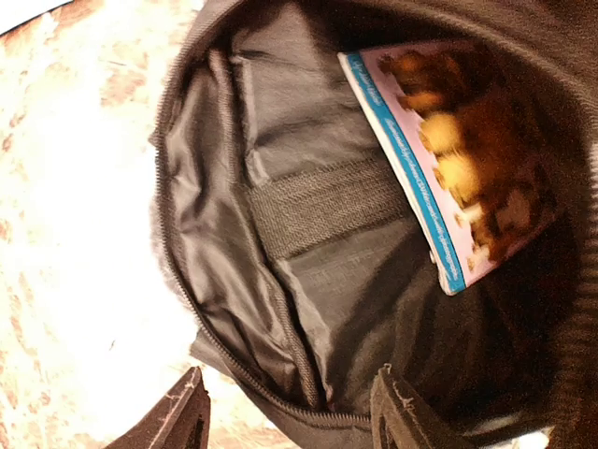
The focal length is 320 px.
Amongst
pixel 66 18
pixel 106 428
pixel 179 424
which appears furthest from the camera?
pixel 66 18

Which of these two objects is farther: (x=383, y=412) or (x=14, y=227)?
(x=14, y=227)

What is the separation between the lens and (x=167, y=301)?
15.6 cm

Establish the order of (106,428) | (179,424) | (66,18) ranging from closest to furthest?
(179,424) < (106,428) < (66,18)

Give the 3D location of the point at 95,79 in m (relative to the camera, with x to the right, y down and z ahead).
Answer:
(-0.124, -0.092, 0.164)

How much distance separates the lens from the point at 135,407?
0.142 meters

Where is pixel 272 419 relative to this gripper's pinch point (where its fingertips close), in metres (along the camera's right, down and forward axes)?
(-0.010, 0.054, 0.059)

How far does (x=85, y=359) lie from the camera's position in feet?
0.461

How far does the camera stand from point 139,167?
163 mm

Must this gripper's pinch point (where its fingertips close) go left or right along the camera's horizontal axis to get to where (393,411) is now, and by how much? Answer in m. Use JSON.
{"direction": "right", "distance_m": 0.027}

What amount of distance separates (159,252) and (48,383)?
108mm

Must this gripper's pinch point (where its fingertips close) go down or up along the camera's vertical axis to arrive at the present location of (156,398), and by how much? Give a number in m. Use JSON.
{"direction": "down", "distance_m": 0.042}

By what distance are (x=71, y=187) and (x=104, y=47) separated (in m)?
0.100

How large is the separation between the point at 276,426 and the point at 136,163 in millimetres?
166

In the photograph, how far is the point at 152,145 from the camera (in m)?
0.166

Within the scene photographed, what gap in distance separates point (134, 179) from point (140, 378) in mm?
109

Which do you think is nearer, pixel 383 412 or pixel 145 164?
pixel 383 412

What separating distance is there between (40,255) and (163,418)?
0.139m

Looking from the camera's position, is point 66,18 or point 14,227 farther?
point 66,18

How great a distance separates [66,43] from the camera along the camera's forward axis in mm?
162

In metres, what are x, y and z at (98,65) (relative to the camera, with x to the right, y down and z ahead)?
(-0.125, -0.104, 0.165)

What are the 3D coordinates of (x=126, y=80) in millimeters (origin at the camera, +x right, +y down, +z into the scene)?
(-102, -90, 168)

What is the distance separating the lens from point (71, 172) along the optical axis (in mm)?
154

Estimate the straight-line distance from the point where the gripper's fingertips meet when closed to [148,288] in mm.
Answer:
99

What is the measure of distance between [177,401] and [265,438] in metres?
0.112

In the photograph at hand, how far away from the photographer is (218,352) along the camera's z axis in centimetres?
15.5

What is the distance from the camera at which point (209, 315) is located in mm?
148
